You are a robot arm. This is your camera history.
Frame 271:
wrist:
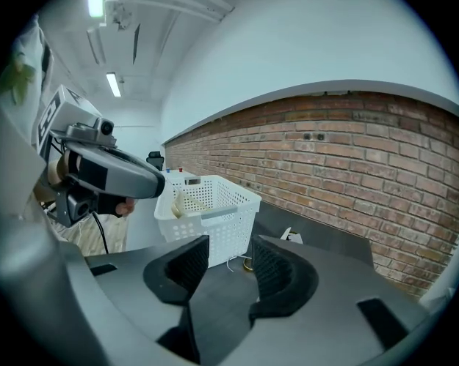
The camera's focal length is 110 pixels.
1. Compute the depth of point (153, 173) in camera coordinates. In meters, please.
approximately 0.090 m
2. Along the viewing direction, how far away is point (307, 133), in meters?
approximately 0.489 m
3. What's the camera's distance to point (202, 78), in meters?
approximately 0.941 m
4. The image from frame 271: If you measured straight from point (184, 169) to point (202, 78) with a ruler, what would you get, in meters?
approximately 1.523 m
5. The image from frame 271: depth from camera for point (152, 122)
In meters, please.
approximately 3.112 m
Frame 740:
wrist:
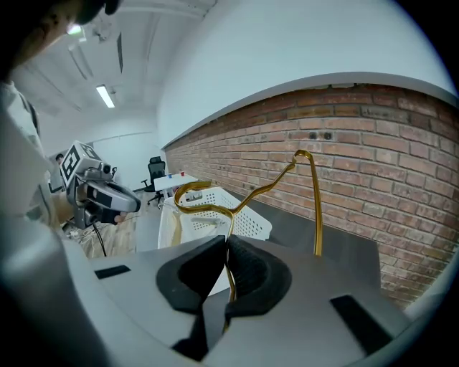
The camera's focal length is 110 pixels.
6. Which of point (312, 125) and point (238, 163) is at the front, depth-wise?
point (312, 125)
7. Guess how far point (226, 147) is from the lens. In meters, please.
approximately 0.941 m
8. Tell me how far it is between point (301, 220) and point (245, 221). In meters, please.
approximately 0.404 m
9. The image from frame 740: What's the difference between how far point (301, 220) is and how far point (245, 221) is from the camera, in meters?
approximately 0.174 m
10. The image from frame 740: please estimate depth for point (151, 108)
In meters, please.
approximately 2.940 m
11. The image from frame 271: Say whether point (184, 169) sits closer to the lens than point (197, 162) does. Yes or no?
no
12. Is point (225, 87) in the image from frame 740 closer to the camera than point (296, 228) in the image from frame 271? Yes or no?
no
